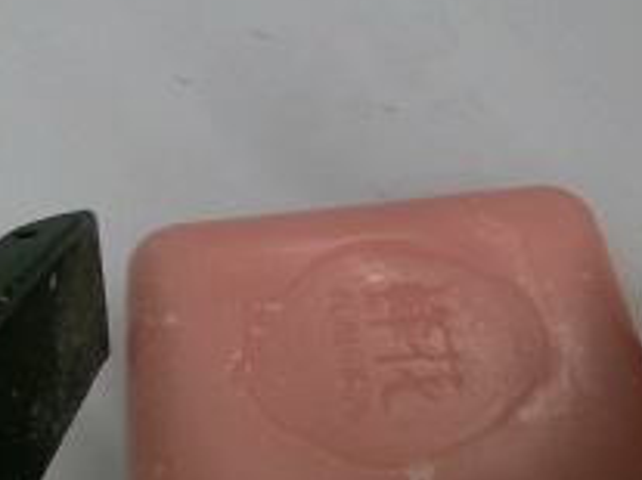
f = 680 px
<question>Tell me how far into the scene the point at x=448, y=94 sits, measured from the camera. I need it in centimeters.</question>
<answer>15.8 centimeters</answer>
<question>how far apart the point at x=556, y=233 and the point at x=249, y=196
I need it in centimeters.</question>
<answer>6.5 centimeters</answer>
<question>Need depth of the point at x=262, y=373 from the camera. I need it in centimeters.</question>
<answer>9.8 centimeters</answer>
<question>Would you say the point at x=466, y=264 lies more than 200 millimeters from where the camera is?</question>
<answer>Nope</answer>
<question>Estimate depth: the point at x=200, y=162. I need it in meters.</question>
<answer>0.148 meters</answer>
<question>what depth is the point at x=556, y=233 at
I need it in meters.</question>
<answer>0.109 meters</answer>
